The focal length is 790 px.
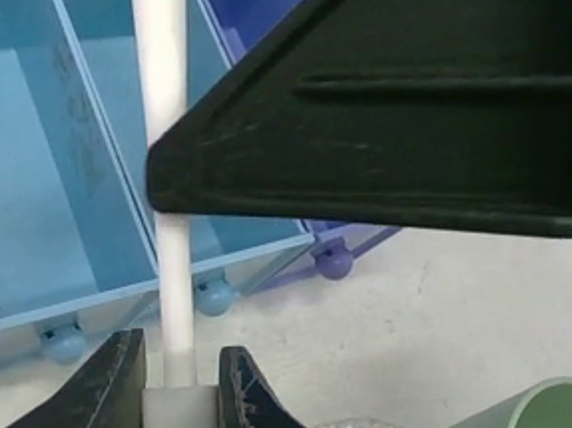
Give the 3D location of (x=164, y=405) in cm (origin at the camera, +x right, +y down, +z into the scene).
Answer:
(-2.0, 3.2, 12.8)

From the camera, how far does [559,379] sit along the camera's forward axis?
0.317m

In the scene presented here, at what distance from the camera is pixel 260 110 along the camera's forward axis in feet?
0.471

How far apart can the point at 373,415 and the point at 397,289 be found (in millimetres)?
81

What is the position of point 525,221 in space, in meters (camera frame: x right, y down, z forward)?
(0.039, 0.002, 0.132)

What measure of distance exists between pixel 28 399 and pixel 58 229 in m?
0.083

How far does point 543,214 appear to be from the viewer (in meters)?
0.132

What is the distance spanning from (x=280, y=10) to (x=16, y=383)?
0.252 meters

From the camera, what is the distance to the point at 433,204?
138mm

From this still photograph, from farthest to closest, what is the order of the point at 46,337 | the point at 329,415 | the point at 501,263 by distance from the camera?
the point at 501,263 → the point at 329,415 → the point at 46,337

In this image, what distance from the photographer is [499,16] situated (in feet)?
0.433

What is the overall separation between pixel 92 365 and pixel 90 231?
253mm

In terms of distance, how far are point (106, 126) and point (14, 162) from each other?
0.075 m

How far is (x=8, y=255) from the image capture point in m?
0.357

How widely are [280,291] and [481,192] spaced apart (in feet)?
0.972

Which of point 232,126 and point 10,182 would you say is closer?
point 232,126

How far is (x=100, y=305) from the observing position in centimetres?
29.9

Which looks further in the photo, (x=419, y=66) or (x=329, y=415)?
(x=329, y=415)

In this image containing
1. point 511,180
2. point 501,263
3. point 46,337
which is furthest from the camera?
point 501,263

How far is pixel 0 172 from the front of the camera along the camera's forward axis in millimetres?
373

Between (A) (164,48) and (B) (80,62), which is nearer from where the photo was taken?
(A) (164,48)

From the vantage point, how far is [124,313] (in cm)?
33.0

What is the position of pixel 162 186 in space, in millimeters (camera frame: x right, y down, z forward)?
(-24, -5, 148)
